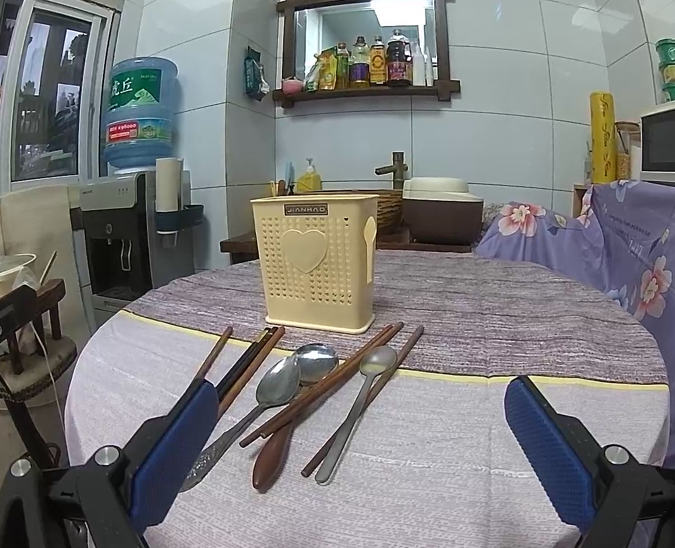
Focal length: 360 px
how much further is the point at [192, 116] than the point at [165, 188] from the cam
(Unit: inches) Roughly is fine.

6 inches

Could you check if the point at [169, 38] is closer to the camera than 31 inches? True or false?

False

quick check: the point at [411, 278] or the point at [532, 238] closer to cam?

The point at [411, 278]

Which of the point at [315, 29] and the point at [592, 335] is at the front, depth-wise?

The point at [592, 335]

